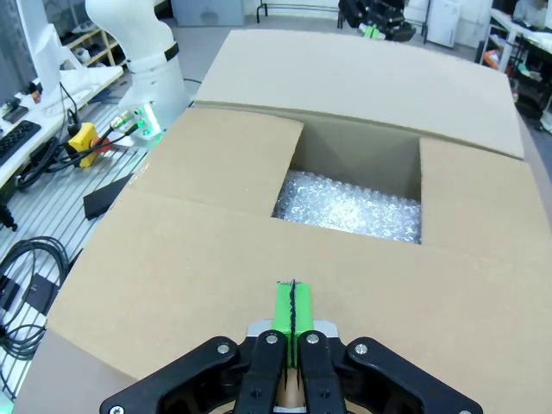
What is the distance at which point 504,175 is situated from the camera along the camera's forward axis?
223 mm

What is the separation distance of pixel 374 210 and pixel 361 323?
0.113 metres

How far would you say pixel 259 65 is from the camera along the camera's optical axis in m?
0.300

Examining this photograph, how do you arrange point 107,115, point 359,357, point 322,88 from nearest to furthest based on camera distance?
point 359,357
point 322,88
point 107,115

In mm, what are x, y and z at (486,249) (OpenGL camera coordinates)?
(142, -24, -179)

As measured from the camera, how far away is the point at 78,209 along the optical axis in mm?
560

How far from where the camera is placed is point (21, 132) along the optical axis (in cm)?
64.1

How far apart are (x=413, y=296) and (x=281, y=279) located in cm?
7.6

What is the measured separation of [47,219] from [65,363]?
0.443 m

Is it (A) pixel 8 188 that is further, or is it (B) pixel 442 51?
(B) pixel 442 51

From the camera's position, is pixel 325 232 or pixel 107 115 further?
pixel 107 115

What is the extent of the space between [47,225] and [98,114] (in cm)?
41.0

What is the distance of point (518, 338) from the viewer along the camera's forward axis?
0.135 m

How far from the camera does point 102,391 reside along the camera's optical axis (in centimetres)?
22.1

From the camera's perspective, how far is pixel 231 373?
9.7cm

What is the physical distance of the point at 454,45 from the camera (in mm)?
2966

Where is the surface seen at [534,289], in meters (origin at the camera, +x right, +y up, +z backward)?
(0.172, -0.050, -0.154)
